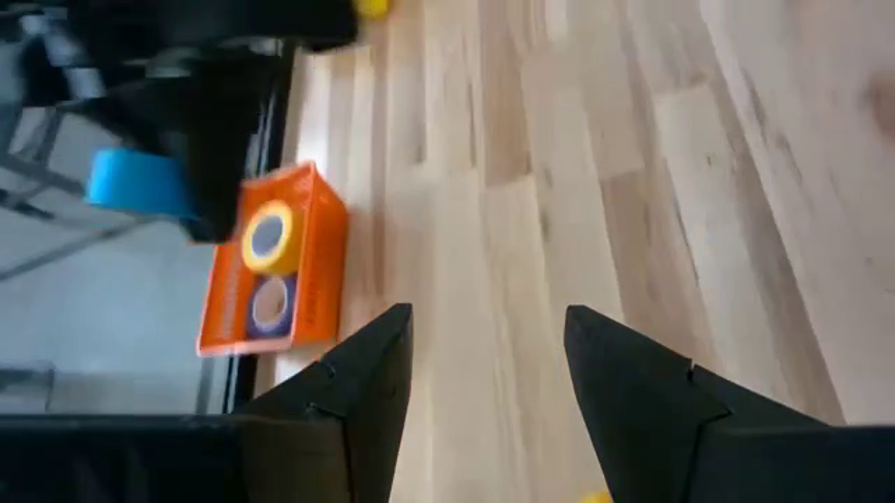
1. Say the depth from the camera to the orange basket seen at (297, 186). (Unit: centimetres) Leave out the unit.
38.7
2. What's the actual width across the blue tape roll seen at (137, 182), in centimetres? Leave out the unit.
2.6
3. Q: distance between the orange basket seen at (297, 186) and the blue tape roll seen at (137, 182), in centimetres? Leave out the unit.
19.8
